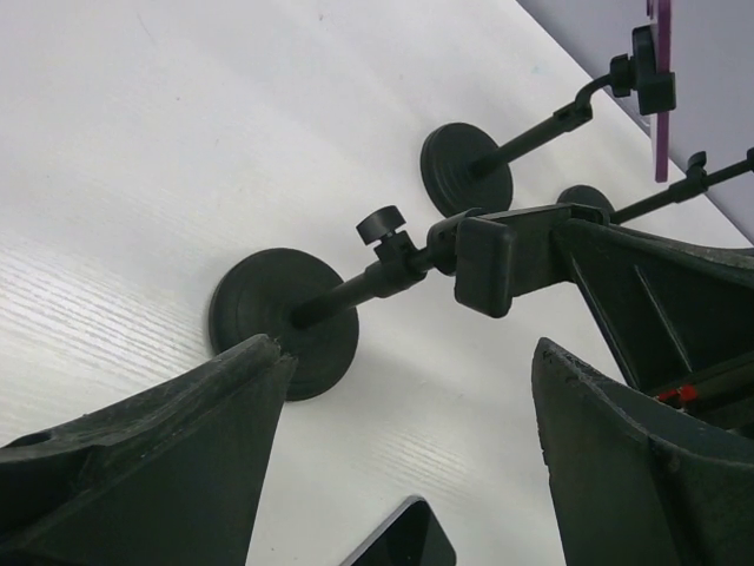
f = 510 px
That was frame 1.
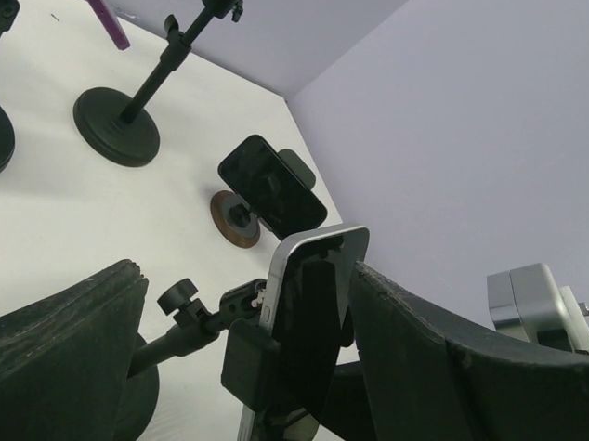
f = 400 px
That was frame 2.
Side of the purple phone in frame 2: left.
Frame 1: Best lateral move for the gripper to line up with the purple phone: right.
